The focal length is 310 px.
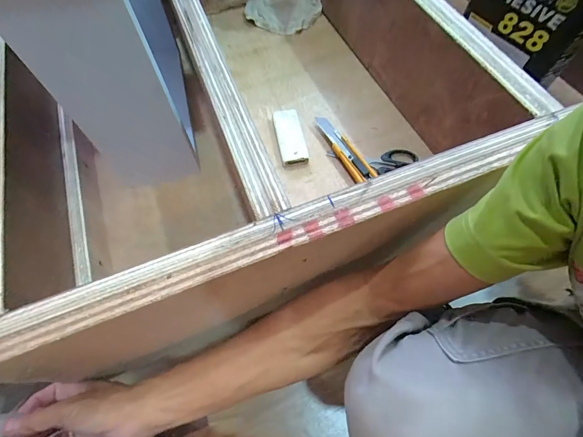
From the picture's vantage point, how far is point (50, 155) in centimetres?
39.8

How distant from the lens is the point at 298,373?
318mm

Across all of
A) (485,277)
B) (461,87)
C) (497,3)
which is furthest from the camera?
(497,3)

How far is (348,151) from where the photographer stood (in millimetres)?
473

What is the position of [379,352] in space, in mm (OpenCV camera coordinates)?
(71, 107, 251)

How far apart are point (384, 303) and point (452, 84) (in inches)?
11.42

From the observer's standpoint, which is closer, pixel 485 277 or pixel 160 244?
pixel 485 277

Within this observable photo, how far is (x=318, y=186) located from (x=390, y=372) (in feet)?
0.912

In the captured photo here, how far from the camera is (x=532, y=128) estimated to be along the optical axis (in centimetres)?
30.8

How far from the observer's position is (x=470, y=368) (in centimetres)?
22.4

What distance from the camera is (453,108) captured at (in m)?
0.403

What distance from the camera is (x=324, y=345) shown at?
1.036ft

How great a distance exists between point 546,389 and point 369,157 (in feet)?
1.120

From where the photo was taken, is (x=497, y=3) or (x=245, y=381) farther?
(x=497, y=3)

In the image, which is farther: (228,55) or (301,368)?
(228,55)

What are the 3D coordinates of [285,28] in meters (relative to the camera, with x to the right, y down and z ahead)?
(-0.012, -0.365, 0.601)

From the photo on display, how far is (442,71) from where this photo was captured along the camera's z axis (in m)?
0.401

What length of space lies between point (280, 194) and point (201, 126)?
0.962 feet

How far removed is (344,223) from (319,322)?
11.3 cm

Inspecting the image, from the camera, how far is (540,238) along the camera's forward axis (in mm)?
218

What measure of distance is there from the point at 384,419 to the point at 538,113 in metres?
0.326

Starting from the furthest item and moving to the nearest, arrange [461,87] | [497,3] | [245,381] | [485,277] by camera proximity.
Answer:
[497,3] → [461,87] → [245,381] → [485,277]

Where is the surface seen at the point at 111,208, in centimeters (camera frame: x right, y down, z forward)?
(-25.6, -1.5, 44.4)
